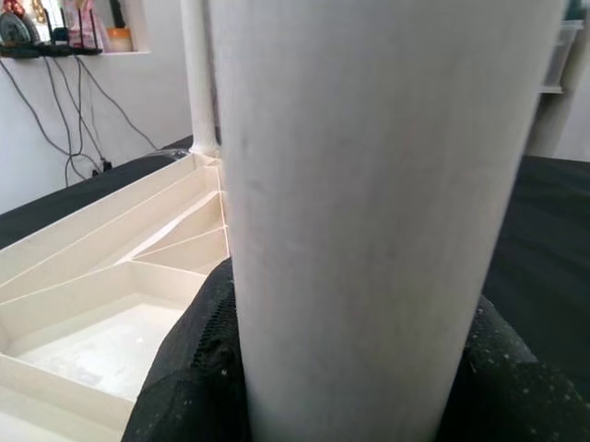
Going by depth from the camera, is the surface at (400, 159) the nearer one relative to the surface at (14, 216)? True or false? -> True.
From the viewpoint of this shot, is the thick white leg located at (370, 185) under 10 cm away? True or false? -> True.
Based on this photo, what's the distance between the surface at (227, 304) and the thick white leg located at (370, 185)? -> 3.6 cm.
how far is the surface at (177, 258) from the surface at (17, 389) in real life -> 13.0 cm.
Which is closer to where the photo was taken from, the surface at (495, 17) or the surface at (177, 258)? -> The surface at (495, 17).
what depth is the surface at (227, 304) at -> 6.9 cm.
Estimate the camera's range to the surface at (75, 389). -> 18.6 cm.
